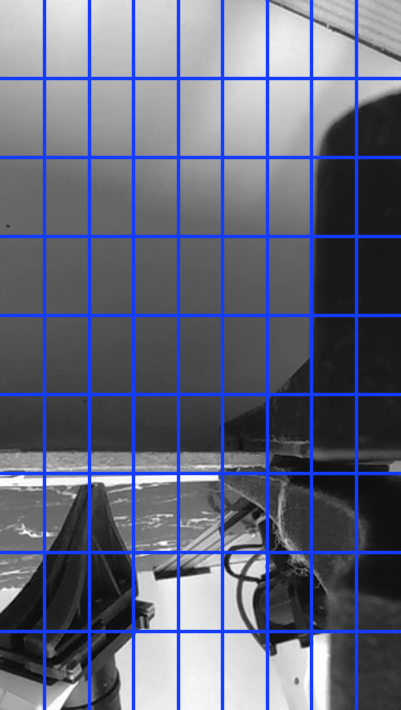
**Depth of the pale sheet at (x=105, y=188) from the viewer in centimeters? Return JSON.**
{"estimate_cm": 21.8}

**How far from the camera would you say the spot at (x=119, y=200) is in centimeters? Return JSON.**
{"estimate_cm": 22.5}

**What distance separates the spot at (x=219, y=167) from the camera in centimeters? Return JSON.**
{"estimate_cm": 22.4}

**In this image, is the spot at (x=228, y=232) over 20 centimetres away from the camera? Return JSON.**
{"estimate": true}

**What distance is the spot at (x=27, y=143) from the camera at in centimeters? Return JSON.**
{"estimate_cm": 19.5}

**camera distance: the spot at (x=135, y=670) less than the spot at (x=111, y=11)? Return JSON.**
{"estimate": false}

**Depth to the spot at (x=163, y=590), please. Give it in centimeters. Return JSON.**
{"estimate_cm": 83.7}

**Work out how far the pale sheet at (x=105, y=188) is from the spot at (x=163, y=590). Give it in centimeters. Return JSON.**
{"estimate_cm": 74.8}

